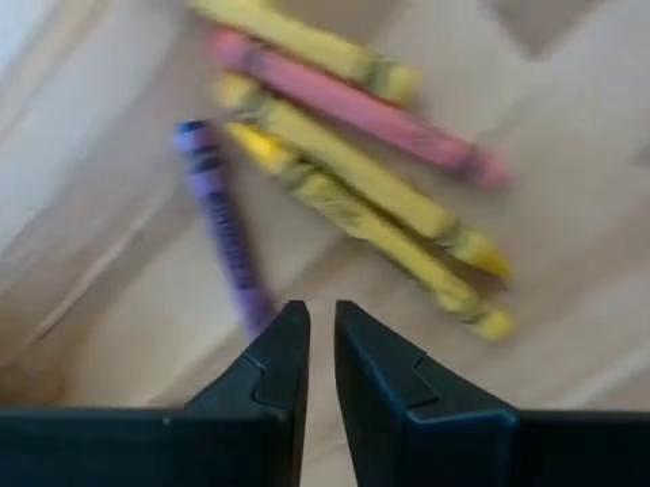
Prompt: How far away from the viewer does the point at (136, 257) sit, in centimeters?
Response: The point at (136, 257) sits about 12.9 centimeters away.

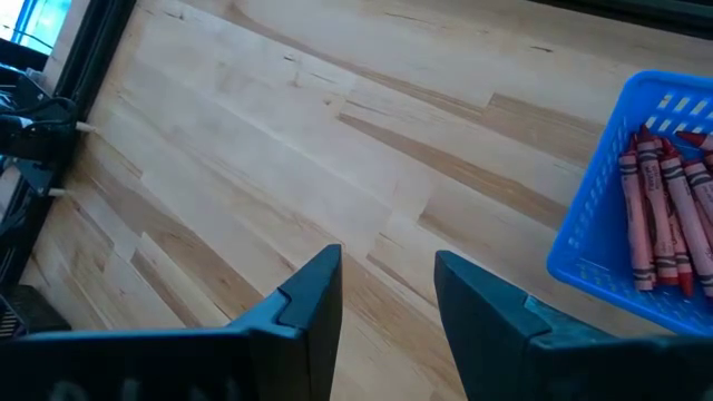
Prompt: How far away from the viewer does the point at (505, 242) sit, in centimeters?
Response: The point at (505, 242) sits about 25.2 centimeters away.

